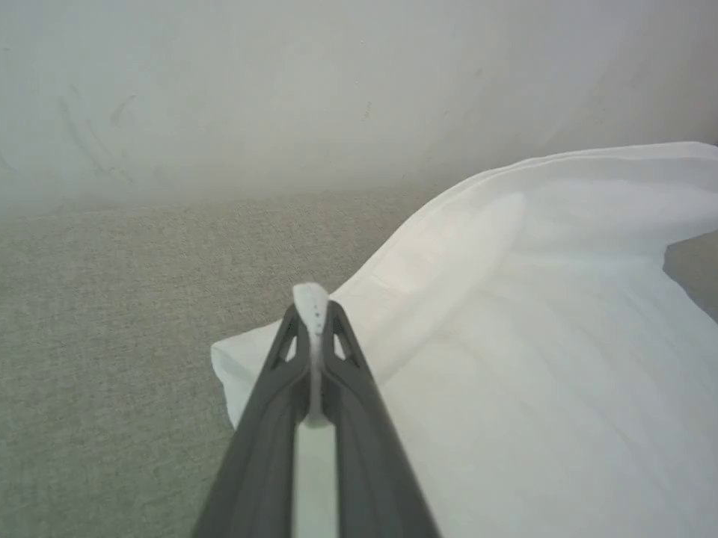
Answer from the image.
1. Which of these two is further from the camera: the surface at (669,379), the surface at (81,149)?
surface at (81,149)
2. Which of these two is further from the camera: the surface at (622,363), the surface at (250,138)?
surface at (250,138)
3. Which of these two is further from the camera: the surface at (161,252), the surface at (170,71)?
surface at (170,71)
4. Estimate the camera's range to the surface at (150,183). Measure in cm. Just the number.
37.1
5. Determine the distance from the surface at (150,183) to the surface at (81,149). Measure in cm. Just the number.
6.9
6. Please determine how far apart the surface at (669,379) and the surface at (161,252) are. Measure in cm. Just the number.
32.8
